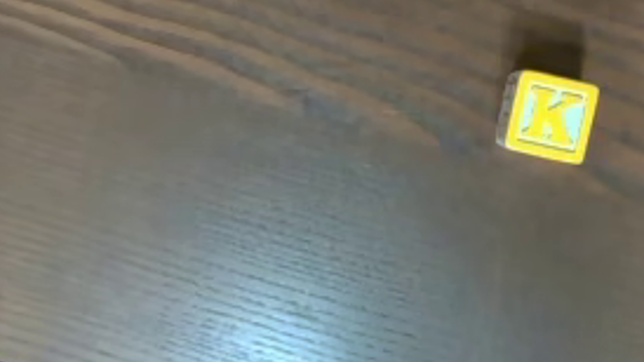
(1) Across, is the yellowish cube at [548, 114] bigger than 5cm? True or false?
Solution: false
